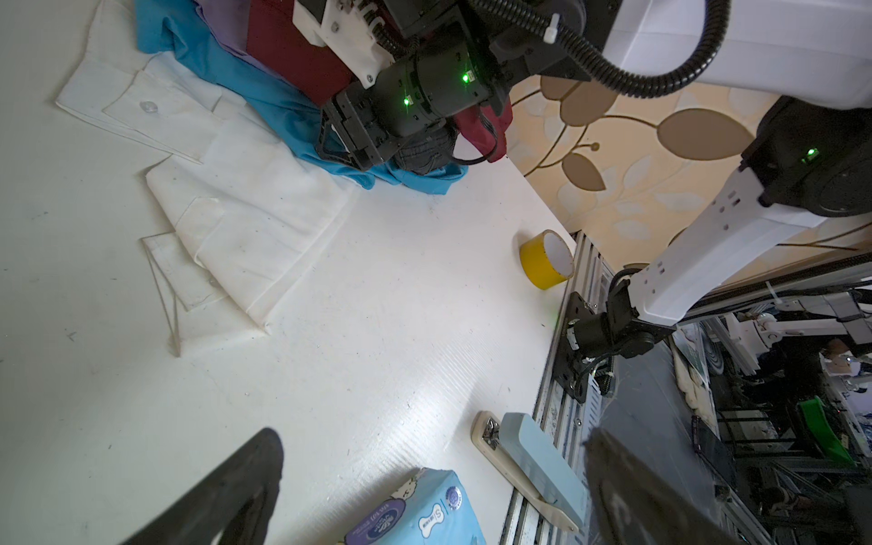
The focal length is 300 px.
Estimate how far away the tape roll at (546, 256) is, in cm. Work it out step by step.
Actual size ≈ 8.4 cm
Opposite edges: (533, 238), (560, 282)
Size in the image = √((560 − 533)² + (282 − 238)²) = 52 px
Distance = focal length × actual size / size in the image = 300 × 8.4 / 52 = 48.5 cm
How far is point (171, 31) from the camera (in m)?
0.290
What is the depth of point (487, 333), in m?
0.422
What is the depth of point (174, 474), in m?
0.203
